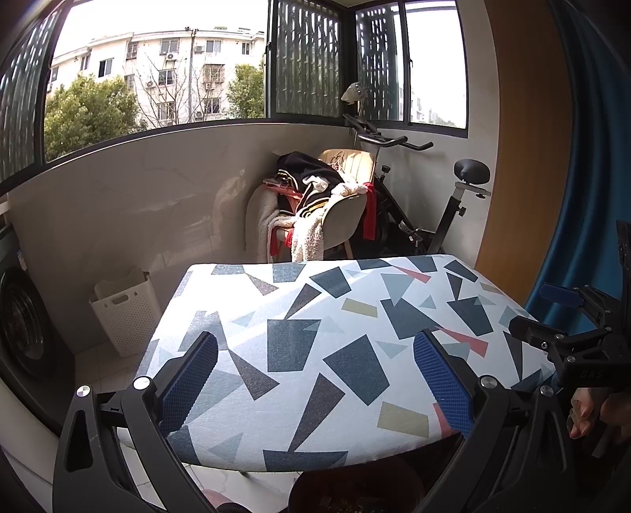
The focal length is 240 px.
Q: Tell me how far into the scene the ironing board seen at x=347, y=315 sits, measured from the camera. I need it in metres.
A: around 0.541 metres
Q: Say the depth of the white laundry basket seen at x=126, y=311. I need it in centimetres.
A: around 83.9 centimetres
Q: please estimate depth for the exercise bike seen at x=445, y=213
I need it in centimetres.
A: around 113.9 centimetres
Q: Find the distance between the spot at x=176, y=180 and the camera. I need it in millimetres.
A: around 1015 millimetres
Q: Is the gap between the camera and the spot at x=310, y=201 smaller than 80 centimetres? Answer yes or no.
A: no
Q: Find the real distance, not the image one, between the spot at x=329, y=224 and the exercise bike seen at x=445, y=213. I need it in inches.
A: around 25.4 inches
